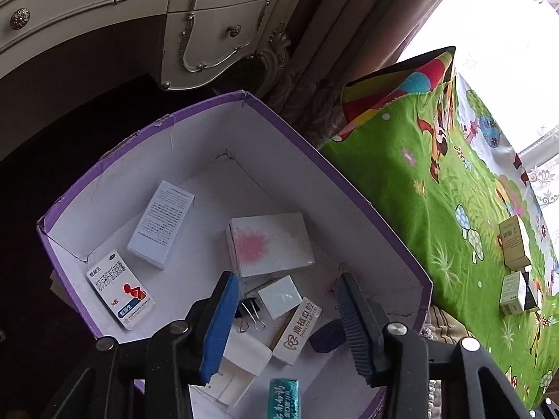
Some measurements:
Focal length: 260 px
In a Cartesian frame with y pointing up over the image, would subtracting the y of the binder clip from the y of the teal foil pack give a negative or positive number? Return JSON. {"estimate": "negative"}
If this photo were rotated 180 degrees, would the white printed carton at pixel (x=160, y=229) end up right of centre? Return JSON. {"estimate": "yes"}
If you covered the right half of this photo with your hand, would most of the red-and-white medicine carton at pixel (x=120, y=295) still be visible? Return JSON. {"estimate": "yes"}
